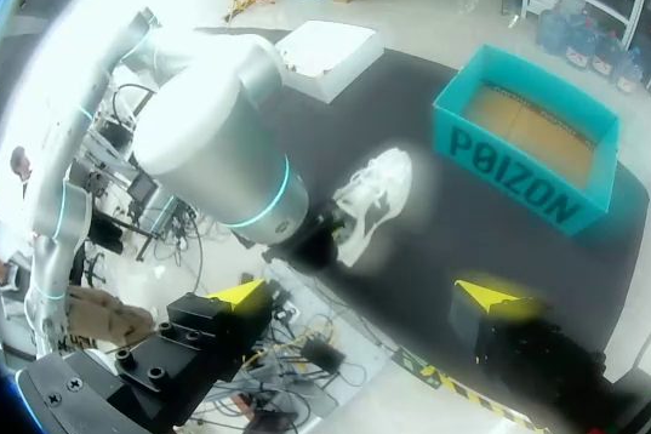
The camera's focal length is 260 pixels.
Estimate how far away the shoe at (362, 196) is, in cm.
54.0
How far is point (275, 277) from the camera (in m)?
1.242
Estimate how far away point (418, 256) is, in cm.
51.1
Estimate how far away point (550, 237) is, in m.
0.449
